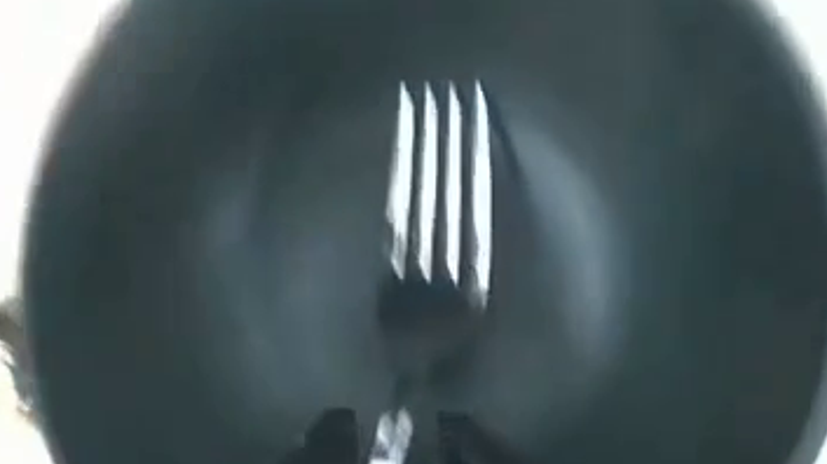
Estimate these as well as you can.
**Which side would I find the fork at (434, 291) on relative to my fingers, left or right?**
Right

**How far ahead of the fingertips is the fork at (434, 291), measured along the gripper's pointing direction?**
7.6 cm

